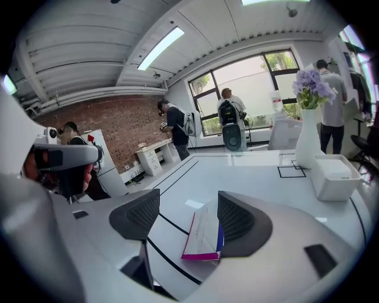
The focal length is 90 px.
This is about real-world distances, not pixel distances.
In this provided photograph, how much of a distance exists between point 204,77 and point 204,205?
3.519m

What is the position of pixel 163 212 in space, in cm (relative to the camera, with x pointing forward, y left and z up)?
(24.9, 7.9, -20.7)

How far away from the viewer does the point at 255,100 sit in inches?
80.57

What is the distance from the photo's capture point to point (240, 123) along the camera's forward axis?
137.2 cm

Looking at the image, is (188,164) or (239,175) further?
(188,164)

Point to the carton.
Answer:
(204,233)

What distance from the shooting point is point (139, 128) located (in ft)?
8.643

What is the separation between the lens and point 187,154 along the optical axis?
147.7 cm

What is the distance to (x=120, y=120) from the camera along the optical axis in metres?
2.181

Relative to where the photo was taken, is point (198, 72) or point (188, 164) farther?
point (198, 72)

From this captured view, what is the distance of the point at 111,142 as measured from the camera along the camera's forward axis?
199.6cm

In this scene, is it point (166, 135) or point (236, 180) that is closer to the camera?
point (236, 180)

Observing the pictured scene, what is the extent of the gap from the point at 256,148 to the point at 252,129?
71.77 inches

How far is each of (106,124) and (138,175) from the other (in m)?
1.733

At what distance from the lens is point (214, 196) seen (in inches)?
10.29

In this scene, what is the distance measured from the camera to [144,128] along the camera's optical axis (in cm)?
276.0

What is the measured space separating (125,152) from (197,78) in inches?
132.74

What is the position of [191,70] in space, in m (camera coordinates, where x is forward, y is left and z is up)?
(2.315, -0.107, 2.486)
